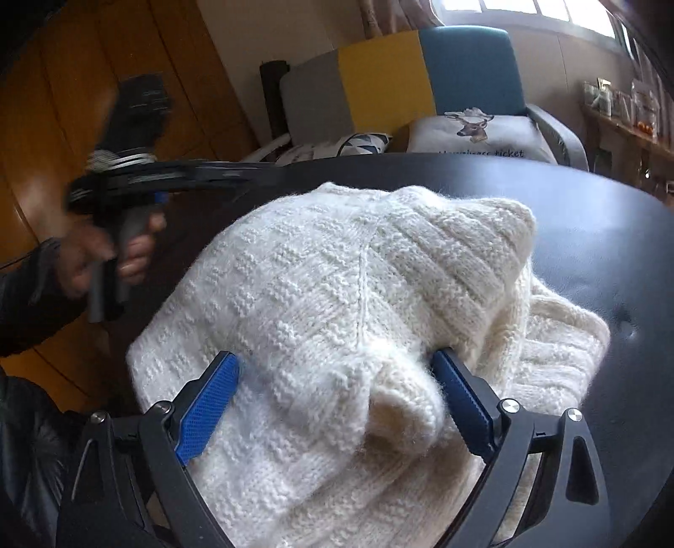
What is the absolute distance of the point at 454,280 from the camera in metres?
0.102

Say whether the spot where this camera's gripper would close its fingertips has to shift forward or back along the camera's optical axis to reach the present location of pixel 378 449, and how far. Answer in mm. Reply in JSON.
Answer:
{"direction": "back", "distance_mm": 42}

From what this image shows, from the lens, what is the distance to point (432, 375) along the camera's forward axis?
3.84 inches

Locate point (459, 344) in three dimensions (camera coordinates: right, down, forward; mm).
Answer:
(56, 27, 102)

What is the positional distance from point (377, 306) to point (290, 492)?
84 millimetres

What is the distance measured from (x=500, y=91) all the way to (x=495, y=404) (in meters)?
1.093

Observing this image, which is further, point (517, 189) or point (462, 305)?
point (517, 189)

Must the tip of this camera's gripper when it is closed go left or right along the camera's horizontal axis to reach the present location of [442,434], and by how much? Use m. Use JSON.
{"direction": "right", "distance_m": 0.044}

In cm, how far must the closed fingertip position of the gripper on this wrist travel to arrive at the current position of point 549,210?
28.9

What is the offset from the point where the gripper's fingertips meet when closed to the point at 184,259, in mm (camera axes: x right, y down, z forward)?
(-277, -79, 297)

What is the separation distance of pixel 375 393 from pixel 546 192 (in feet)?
1.115

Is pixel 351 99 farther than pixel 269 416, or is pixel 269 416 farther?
pixel 351 99

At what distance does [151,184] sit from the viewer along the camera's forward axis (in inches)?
4.63

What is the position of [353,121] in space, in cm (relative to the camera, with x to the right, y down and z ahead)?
(9.4, -73.0, 100.9)

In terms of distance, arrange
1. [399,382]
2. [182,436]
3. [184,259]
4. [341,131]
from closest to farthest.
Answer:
[182,436] → [399,382] → [184,259] → [341,131]

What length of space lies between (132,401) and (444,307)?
33.1cm

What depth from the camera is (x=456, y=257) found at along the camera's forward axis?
10.3 cm

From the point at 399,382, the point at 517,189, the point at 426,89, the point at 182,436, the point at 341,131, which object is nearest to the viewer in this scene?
the point at 182,436

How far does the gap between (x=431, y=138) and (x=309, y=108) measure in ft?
2.223

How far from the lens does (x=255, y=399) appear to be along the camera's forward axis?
0.331 ft

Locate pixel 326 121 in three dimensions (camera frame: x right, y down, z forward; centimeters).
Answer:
(-2.7, -76.9, 106.6)

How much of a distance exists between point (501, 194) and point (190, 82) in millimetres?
1752

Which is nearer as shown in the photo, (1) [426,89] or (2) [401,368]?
(2) [401,368]

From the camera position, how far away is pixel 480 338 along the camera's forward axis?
10.1cm

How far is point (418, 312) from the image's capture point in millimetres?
106

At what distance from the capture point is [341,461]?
0.079 meters

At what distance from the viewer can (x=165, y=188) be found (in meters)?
0.120
